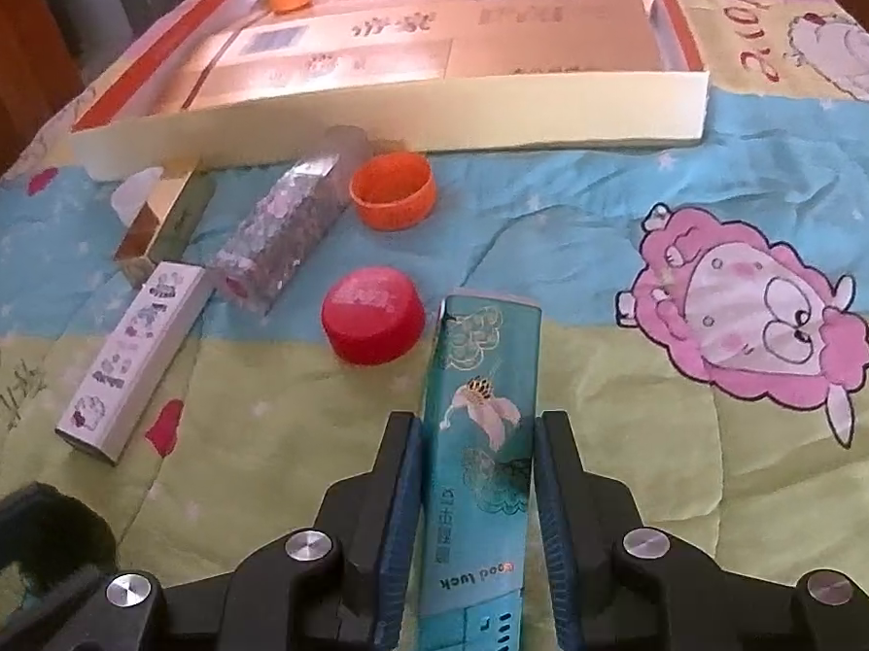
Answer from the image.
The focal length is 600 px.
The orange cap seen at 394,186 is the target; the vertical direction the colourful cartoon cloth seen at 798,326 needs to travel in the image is up.
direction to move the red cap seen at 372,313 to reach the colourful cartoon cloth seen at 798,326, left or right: right
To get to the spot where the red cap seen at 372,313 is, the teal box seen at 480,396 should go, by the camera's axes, 31 millimetres to the left, 13 millimetres up and 50 millimetres forward.
